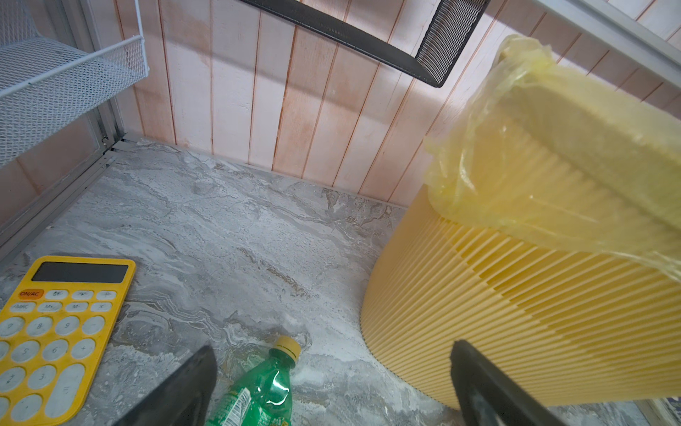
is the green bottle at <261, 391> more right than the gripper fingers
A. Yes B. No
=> B. No
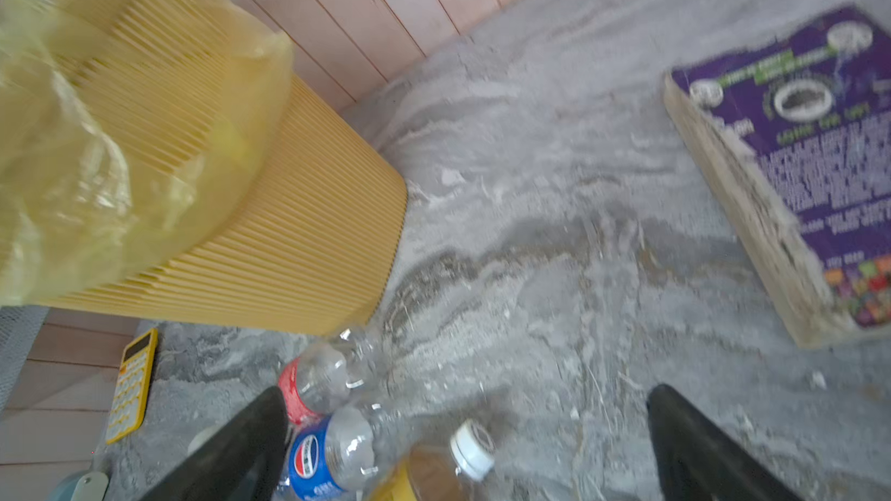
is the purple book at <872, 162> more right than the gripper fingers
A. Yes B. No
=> A. Yes
